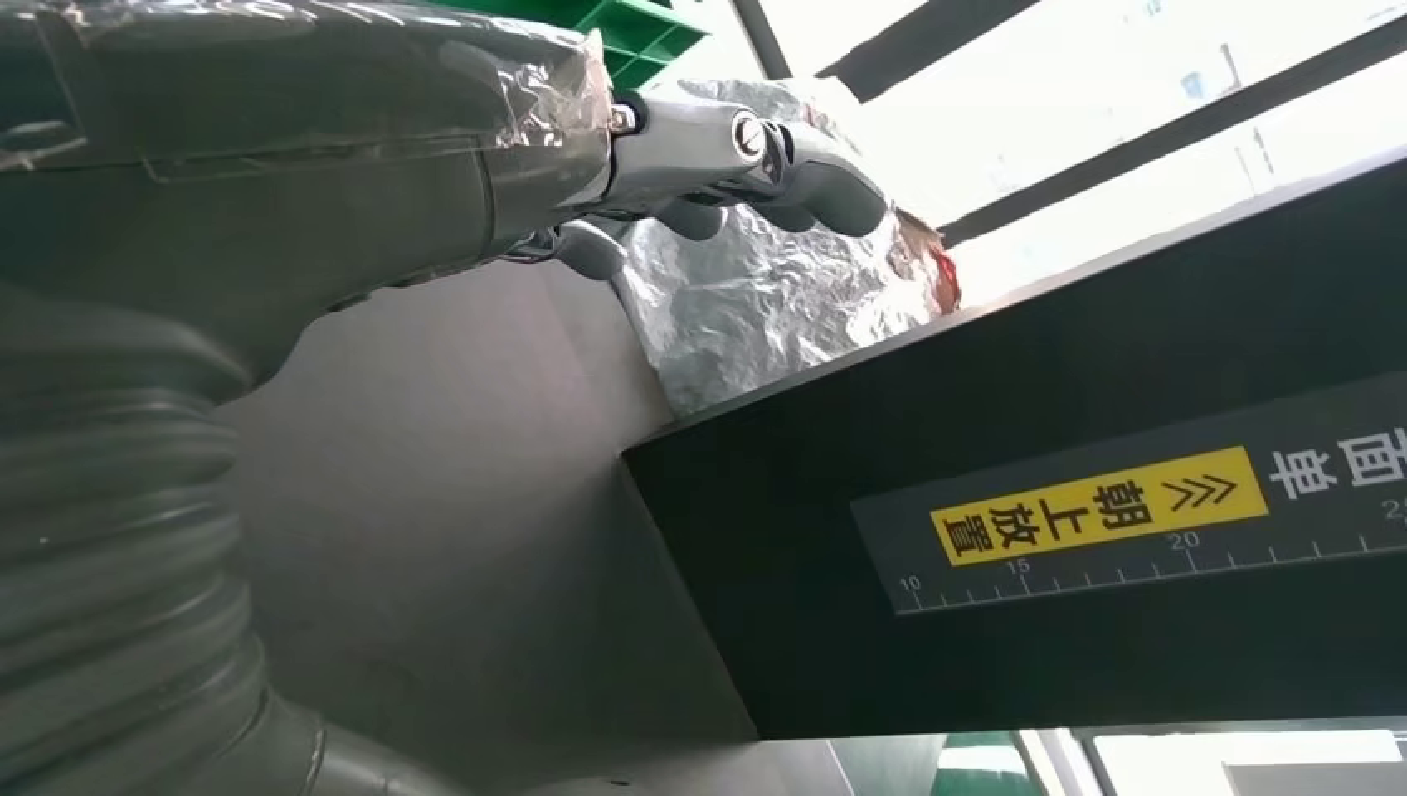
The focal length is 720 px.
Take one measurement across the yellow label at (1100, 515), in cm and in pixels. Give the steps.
Real size ~ 2.1 cm
Endpoints: (1093, 478), (1105, 540)
Size in pixels = sqrt((1105 - 1093)**2 + (540 - 478)**2) = 63 px
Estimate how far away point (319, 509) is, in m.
0.206
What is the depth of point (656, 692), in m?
0.286
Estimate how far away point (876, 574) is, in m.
0.270
